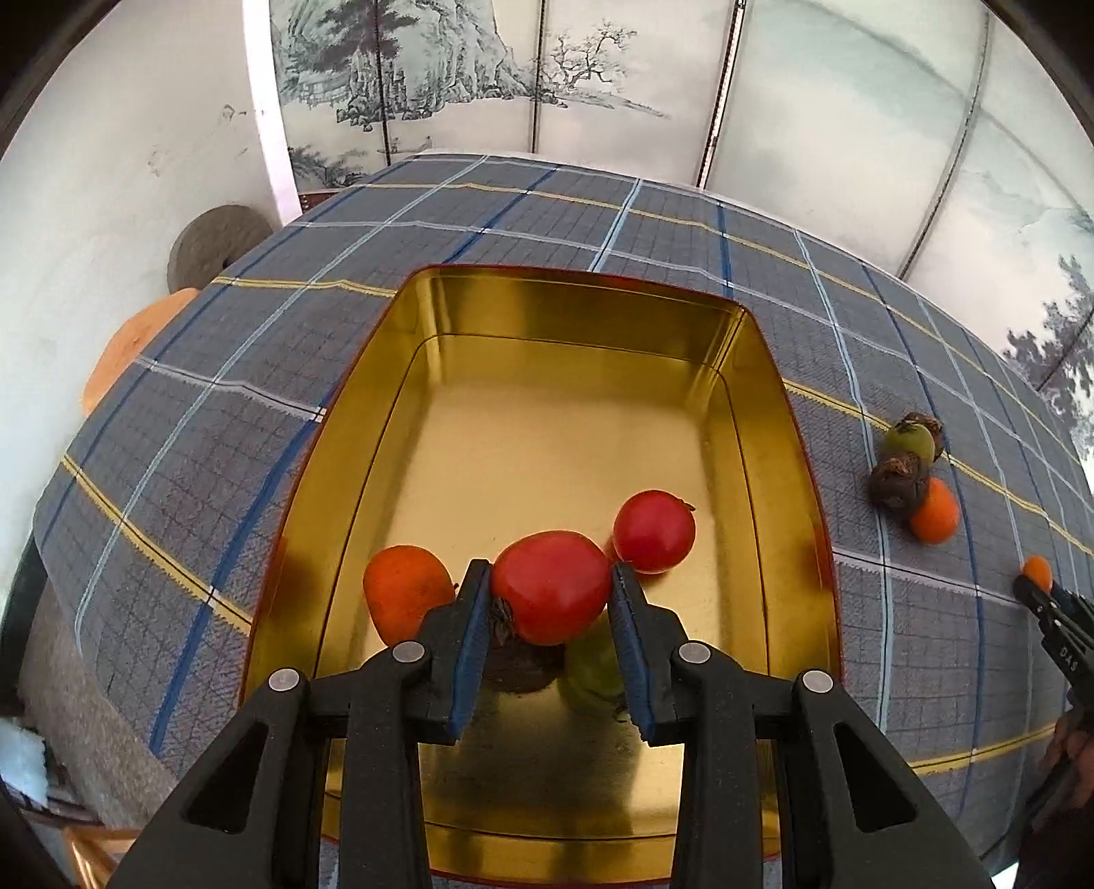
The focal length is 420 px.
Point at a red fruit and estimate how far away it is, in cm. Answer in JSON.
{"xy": [552, 578], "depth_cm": 10.6}
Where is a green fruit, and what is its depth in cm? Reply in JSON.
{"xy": [906, 436], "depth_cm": 18.1}
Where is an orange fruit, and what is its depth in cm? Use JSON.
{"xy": [404, 581], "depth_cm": 11.7}
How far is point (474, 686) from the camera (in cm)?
8.1
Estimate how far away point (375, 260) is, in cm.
28.4
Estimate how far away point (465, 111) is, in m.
0.832
